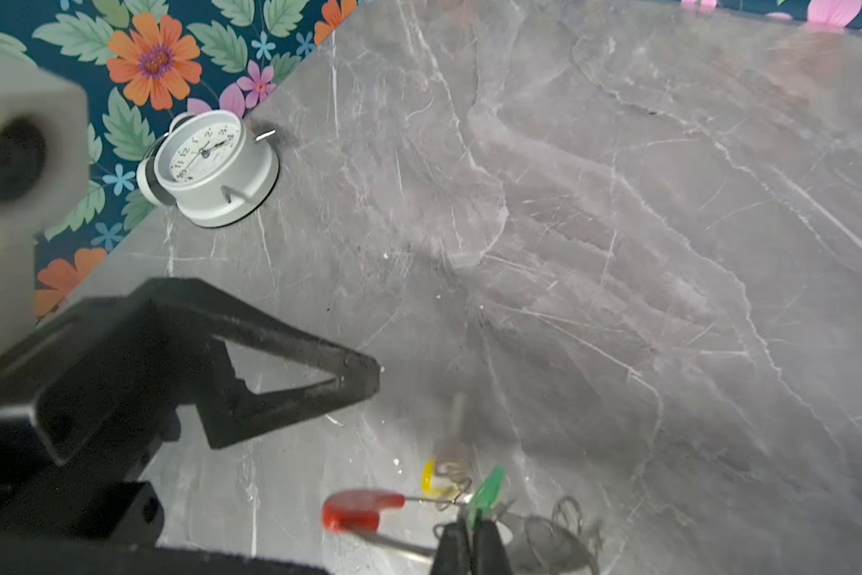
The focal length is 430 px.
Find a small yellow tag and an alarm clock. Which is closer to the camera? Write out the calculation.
Small yellow tag: at (428, 474), depth ≈ 29.8 cm
Alarm clock: at (208, 166), depth ≈ 44.7 cm
Depths: 29.8 < 44.7
Closer to the camera: small yellow tag
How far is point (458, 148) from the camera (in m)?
0.447
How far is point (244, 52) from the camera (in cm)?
59.5
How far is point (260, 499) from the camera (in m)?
0.323
